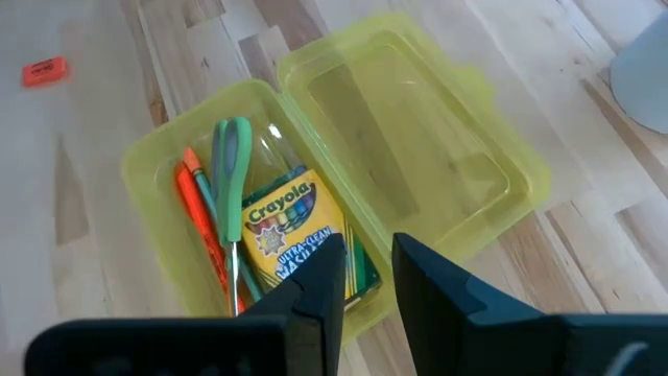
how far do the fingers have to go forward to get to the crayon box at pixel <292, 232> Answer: 127 mm
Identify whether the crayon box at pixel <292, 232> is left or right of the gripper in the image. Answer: left
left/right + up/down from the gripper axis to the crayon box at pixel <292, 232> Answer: 45 mm left and 62 mm down
